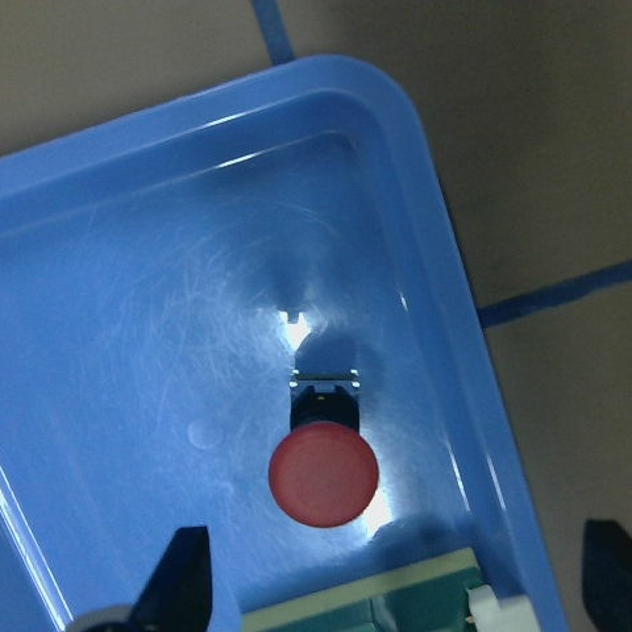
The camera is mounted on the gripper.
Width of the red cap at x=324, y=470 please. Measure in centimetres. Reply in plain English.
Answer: Side to side, the width of the red cap at x=324, y=470 is about 3.7 centimetres.
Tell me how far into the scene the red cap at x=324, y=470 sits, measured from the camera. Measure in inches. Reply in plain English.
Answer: Seen from the camera, the red cap at x=324, y=470 lies at a depth of 8.3 inches.
